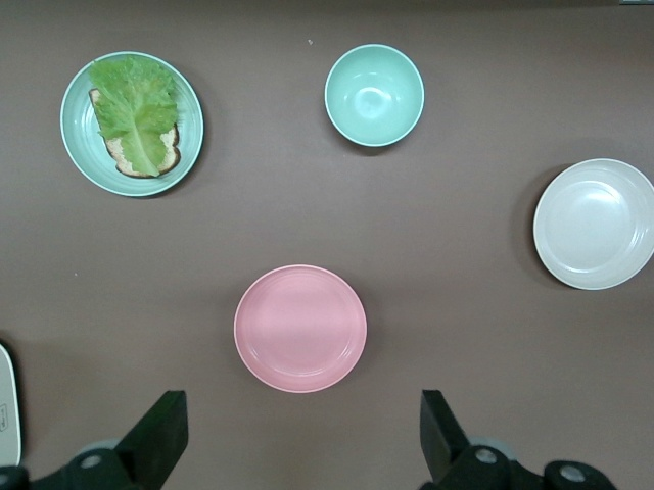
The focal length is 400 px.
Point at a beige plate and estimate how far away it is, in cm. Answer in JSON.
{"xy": [595, 224], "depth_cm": 59.6}
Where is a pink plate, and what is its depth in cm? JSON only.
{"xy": [298, 328], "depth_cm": 61.4}
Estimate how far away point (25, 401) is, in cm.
62.0
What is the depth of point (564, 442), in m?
0.643
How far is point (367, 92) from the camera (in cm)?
56.8
